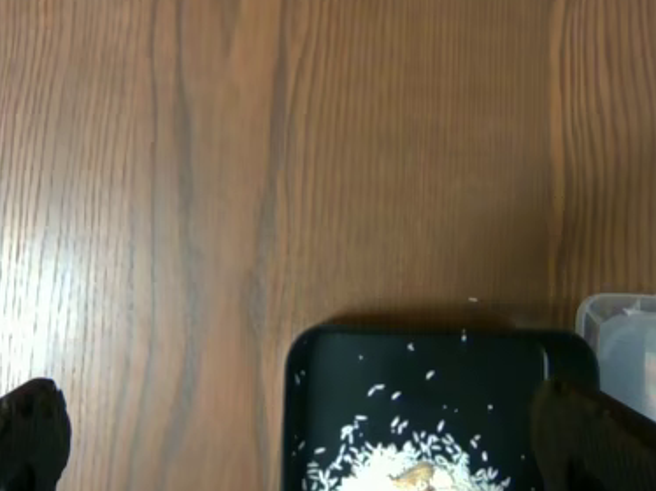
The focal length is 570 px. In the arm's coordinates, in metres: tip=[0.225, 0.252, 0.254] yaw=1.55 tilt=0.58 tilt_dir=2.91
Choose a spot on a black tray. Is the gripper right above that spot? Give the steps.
Black tray: at (492, 365)
Going straight down, the gripper lands at: (234, 307)
Offset right in the image ≈ 0.166 m
Offset up in the image ≈ -0.037 m
Image right, in the arm's axes = (cos(yaw), sin(yaw)) = (cos(1.55), sin(1.55)) = (0.021, 1.000)
Image up, in the arm's axes = (-sin(yaw), cos(yaw)) = (-1.000, 0.021)
Move = offset right × image right + offset up × image up = 0.166 × (0.021, 1.000) + (-0.037) × (-1.000, 0.021) = (0.040, 0.165) m
New position = tip + move = (0.225, 0.252) + (0.040, 0.165) = (0.265, 0.417) m
Length of the move = √(0.040² + 0.165²) = 0.170 m
Lined up (within 0.02 m)? 0.170 ≥ 0.02, so no
